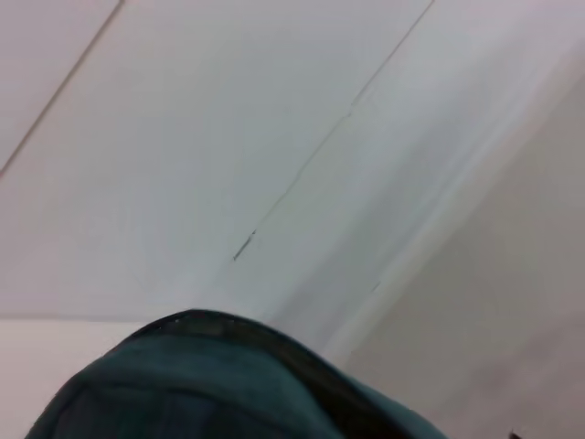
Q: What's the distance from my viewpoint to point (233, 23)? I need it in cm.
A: 45 cm.
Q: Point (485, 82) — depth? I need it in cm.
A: 93 cm.
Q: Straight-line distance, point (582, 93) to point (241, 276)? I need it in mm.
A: 1156 mm.
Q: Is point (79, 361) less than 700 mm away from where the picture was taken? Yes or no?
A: Yes.
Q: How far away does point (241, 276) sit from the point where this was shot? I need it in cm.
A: 79 cm.
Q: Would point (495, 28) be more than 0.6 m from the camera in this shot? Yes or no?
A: Yes.
